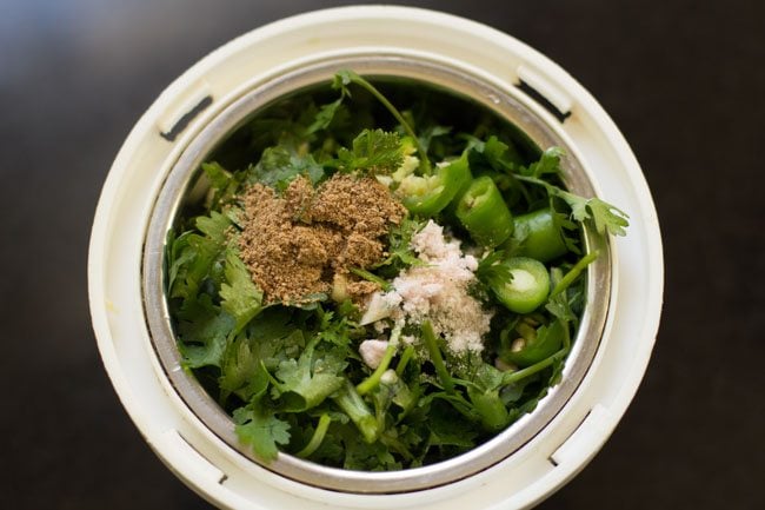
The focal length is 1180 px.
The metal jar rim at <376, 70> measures 95 millimetres across.
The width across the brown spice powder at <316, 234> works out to 27 millimetres.
